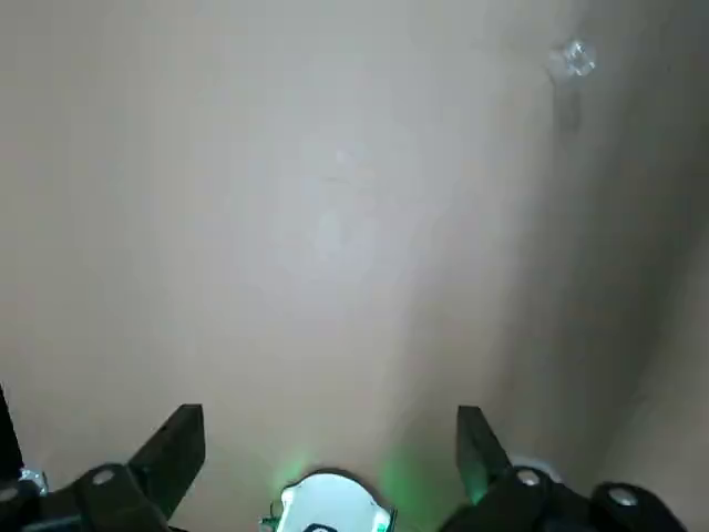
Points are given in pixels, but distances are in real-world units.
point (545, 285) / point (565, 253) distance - 0.046 meters.
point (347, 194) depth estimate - 0.535 meters.
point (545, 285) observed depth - 0.528 meters.
